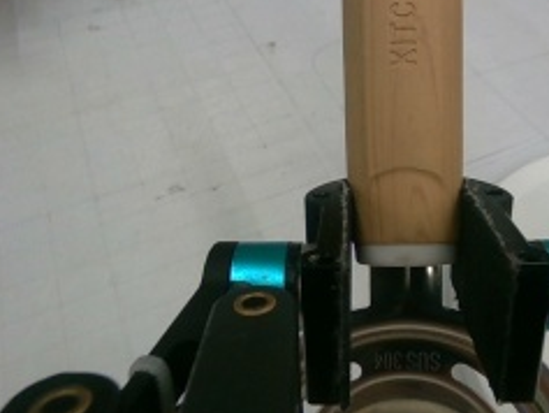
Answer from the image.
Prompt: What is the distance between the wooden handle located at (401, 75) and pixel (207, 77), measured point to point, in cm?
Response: 26.5 centimeters

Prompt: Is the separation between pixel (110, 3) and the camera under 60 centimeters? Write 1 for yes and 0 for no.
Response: 1

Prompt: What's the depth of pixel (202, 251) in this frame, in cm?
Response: 24.9 centimeters

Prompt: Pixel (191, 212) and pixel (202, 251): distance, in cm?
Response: 2.7 centimeters

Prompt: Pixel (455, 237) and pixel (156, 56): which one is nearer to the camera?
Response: pixel (455, 237)

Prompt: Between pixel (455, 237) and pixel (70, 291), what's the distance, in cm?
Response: 19.5 centimeters

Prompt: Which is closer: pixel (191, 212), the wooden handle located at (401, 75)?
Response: the wooden handle located at (401, 75)

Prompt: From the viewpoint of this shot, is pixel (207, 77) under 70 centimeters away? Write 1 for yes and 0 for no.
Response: 1

